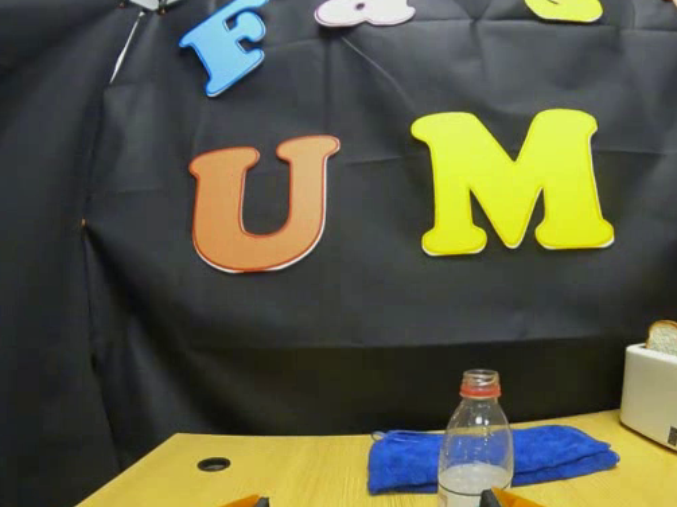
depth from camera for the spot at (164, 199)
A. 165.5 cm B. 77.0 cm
B
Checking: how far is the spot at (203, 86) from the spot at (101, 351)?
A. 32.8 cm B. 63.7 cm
B
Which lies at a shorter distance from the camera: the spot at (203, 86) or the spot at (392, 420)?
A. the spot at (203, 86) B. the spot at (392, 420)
B
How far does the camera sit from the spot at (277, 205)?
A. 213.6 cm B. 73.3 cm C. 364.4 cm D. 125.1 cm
B
